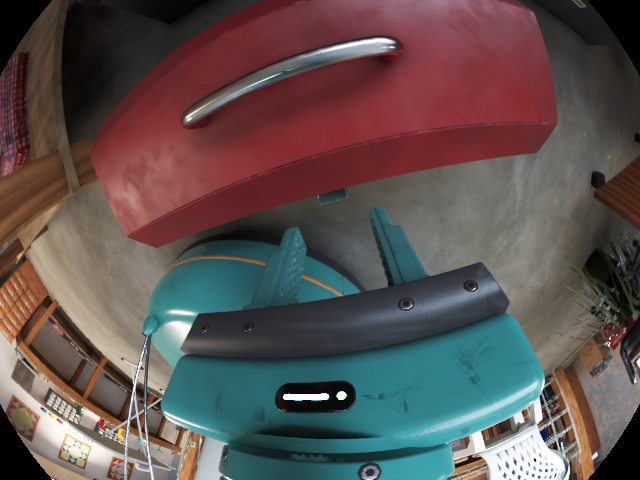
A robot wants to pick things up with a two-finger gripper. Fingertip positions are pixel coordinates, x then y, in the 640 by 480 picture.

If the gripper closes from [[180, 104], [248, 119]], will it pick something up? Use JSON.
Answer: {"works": false, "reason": "slips"}

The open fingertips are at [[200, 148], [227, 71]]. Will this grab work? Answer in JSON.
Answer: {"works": true}

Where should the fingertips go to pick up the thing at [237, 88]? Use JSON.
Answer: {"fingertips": [[278, 54], [295, 102]]}

